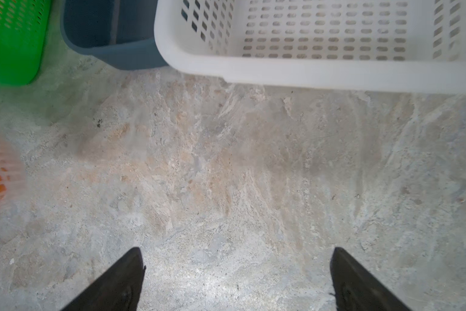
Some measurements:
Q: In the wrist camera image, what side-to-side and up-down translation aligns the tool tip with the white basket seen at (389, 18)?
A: 16.3cm right and 9.8cm up
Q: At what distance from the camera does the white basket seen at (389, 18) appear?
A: ~21.6cm
